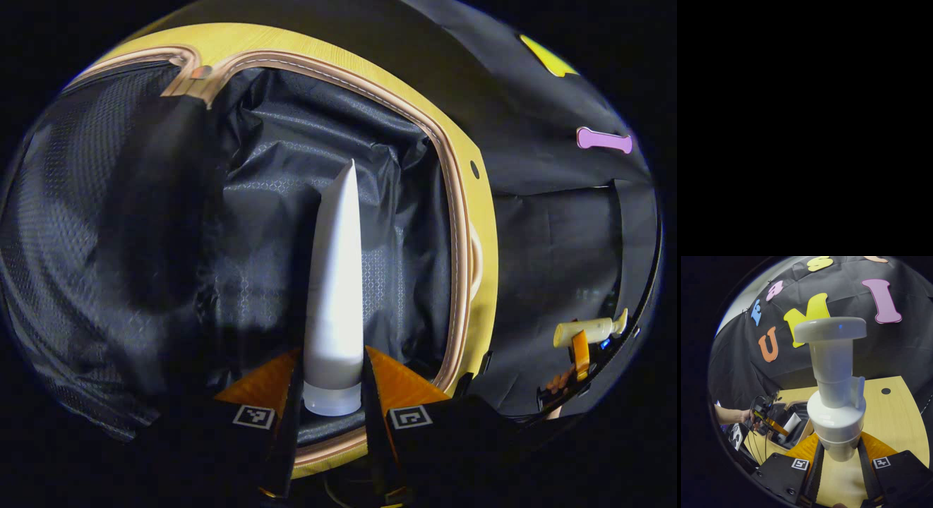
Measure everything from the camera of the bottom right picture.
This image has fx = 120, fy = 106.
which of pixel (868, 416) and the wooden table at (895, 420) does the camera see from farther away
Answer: Pixel (868, 416)
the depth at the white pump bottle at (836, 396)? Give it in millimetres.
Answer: 65 millimetres
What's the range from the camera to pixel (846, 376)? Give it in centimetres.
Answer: 6.0 centimetres
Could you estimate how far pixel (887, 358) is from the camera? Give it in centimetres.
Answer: 57.3 centimetres
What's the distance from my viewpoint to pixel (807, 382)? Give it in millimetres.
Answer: 950 millimetres
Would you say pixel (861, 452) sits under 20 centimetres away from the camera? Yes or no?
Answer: Yes
